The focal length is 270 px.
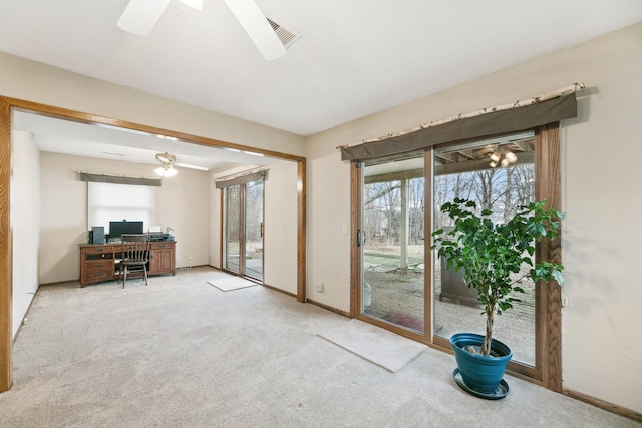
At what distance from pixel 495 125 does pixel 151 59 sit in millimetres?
2740

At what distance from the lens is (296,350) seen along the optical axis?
2.54m

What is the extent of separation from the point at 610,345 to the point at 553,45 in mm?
2065

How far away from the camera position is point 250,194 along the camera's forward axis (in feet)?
18.1

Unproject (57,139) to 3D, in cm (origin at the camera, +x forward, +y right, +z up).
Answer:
(409, -399, 112)

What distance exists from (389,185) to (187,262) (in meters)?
5.43

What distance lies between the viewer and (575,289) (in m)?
1.88

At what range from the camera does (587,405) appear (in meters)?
1.80

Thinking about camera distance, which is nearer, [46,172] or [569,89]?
[569,89]

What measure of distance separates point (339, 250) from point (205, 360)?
6.22 ft

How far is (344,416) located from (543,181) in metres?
2.18

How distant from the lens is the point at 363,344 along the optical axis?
265cm

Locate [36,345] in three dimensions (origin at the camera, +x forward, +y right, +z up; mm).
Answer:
(2605, -2744, -1268)

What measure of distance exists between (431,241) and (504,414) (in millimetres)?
1383

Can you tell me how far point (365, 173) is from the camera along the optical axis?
3348mm

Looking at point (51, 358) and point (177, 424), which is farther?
point (51, 358)

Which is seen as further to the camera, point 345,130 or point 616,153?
point 345,130

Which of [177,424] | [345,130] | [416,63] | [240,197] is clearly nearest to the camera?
[177,424]

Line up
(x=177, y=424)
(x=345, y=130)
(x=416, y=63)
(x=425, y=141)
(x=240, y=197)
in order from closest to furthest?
(x=177, y=424)
(x=416, y=63)
(x=425, y=141)
(x=345, y=130)
(x=240, y=197)

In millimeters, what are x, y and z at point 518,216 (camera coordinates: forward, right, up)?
(1849, 1350, -14)

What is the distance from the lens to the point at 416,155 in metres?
2.84

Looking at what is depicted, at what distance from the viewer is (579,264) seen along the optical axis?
73.6 inches

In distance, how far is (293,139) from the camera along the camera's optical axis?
3.88 meters
